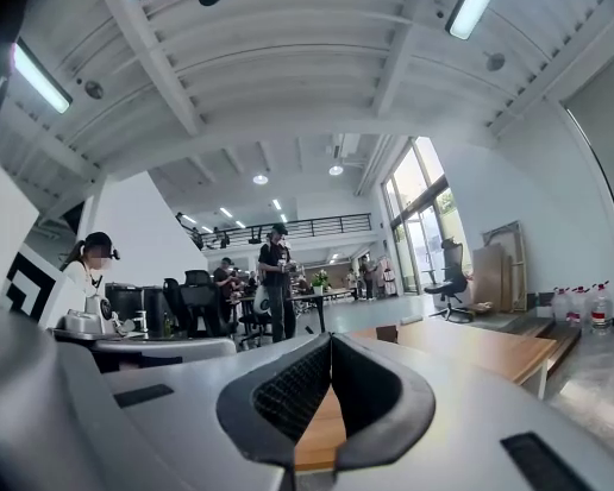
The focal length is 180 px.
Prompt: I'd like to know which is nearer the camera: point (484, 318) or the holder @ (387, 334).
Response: holder @ (387, 334)

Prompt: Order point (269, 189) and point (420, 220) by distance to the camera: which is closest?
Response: point (420, 220)

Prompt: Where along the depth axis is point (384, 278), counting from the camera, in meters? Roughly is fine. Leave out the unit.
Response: 5.3

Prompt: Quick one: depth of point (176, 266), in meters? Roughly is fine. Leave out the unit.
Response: 3.7

